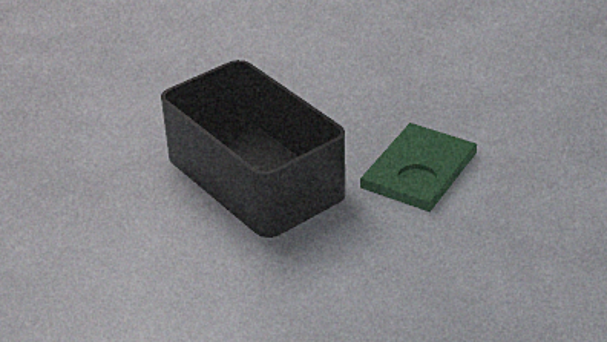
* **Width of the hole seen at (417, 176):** 2.5 cm
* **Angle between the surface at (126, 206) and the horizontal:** 0°
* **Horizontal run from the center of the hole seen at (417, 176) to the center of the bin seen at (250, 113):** 10.6 cm
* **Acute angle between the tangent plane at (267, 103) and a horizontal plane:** 90°
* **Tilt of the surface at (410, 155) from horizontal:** 0°
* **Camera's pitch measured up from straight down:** 52°
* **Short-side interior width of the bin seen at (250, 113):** 6.3 cm
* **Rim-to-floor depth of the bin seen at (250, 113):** 4.7 cm
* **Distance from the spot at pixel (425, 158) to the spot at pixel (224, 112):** 14.2 cm
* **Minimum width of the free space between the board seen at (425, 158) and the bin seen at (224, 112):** 1.0 cm
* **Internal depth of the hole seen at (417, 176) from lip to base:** 0.4 cm
